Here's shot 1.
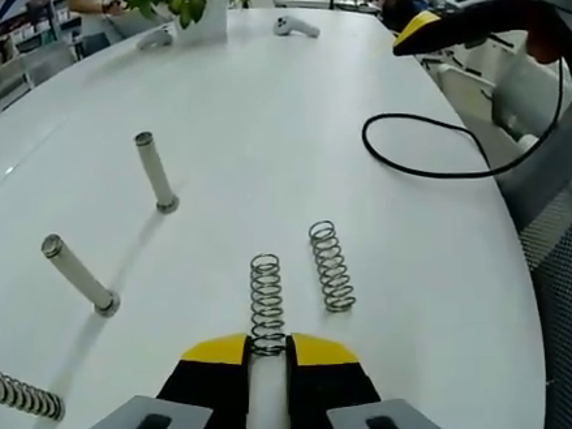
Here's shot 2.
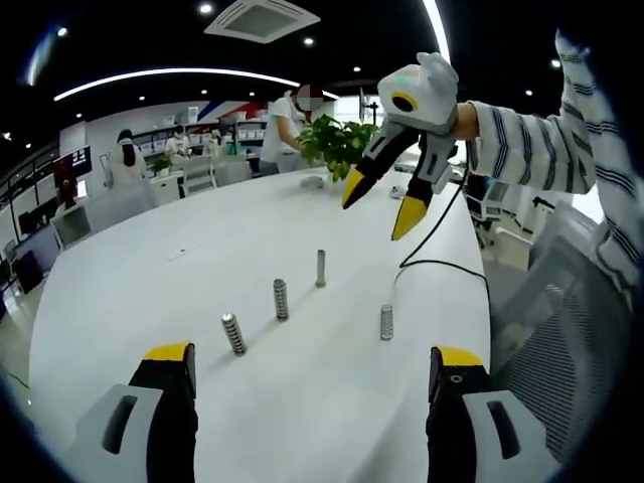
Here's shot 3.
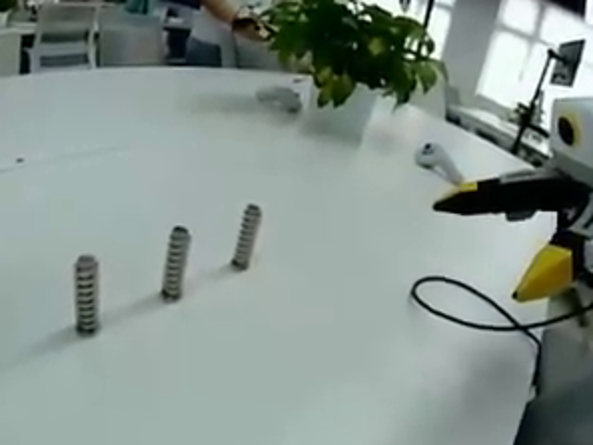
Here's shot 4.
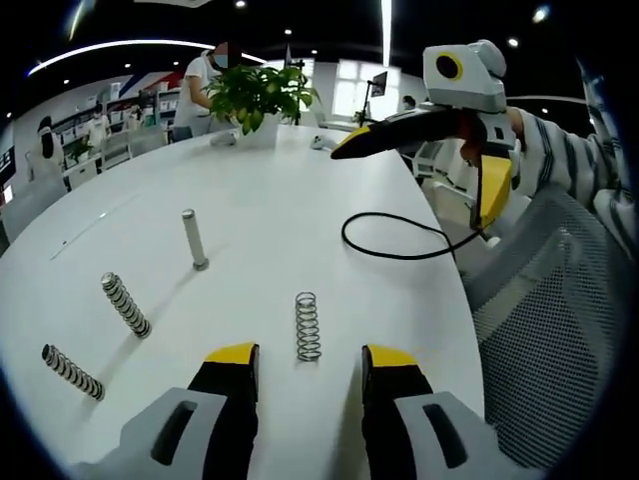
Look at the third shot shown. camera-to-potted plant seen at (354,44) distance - 0.788 meters
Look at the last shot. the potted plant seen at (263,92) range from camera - 0.505 meters
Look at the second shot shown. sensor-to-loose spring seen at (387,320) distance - 0.245 meters
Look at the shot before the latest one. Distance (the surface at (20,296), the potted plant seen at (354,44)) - 0.743 meters
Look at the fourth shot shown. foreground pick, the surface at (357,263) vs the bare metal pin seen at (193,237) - The bare metal pin seen at (193,237)
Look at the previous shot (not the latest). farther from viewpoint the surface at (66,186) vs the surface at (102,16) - The surface at (102,16)
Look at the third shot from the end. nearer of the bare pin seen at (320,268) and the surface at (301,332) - The surface at (301,332)
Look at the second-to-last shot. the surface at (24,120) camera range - 0.581 meters
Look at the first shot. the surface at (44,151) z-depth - 0.257 meters
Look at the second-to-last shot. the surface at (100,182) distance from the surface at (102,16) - 2.745 meters
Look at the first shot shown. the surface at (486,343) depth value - 0.112 meters
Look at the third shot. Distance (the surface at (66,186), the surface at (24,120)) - 0.285 meters
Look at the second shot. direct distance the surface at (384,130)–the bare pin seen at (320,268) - 0.206 meters
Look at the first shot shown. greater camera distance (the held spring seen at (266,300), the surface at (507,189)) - The surface at (507,189)
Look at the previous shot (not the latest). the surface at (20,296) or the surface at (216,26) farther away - The surface at (216,26)
